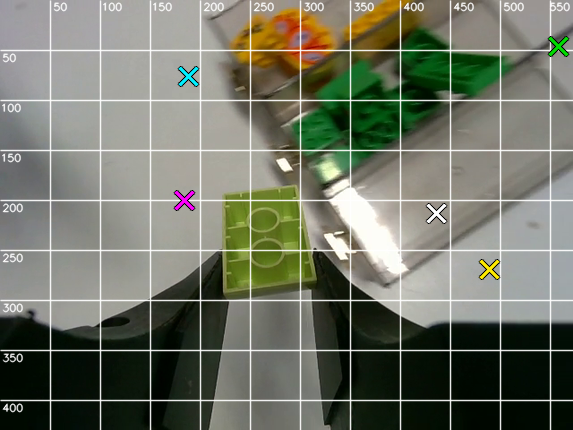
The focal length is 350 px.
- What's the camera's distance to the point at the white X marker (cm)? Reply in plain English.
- The point at the white X marker is at a depth of 29.4 centimetres.
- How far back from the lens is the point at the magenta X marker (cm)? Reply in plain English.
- The range from the camera to the point at the magenta X marker is 31.6 centimetres.
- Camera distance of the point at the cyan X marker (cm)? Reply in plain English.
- The camera sees the point at the cyan X marker at a depth of 33.0 centimetres.
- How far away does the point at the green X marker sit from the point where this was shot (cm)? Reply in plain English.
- Along the camera's viewing axis, the point at the green X marker is 28.6 centimetres out.
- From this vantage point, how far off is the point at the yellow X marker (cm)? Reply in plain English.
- The point at the yellow X marker sits 28.5 centimetres from the camera.
